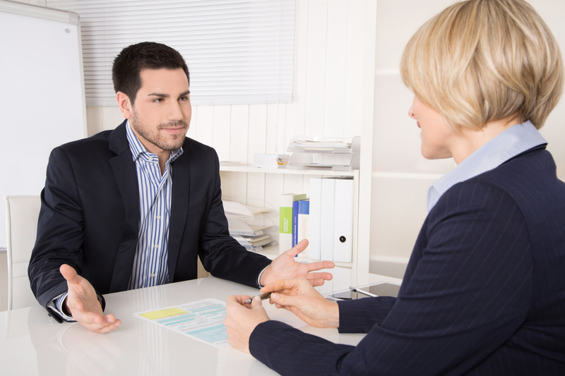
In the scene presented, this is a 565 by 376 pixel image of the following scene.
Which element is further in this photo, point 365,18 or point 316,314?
point 365,18

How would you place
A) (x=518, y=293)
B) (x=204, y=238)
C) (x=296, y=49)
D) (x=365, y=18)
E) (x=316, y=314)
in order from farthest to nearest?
(x=296, y=49), (x=365, y=18), (x=204, y=238), (x=316, y=314), (x=518, y=293)

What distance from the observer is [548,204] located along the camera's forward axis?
598mm

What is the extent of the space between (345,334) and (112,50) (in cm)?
259

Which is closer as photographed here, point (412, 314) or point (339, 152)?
point (412, 314)

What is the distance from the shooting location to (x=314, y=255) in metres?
2.18

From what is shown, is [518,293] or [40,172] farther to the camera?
[40,172]

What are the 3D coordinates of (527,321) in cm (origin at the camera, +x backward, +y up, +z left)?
(-60, -19, -34)

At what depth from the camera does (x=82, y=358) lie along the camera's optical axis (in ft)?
2.74

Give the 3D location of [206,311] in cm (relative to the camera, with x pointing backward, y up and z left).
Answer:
(-113, -32, 20)

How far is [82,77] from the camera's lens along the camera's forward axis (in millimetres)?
2744

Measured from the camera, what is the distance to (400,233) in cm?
210

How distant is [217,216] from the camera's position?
175 centimetres

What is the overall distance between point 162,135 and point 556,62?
4.12 ft

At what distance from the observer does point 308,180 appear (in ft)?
8.34

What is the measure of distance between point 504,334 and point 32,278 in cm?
124

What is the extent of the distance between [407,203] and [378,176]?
0.62 feet

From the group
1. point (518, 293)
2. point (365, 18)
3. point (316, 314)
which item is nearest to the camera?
point (518, 293)

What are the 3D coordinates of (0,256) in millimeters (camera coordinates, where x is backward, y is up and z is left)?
(-2764, -440, 1812)

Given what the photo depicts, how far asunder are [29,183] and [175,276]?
1521 mm

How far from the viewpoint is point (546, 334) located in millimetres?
604

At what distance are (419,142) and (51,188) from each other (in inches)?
61.5

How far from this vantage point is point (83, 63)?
2930mm
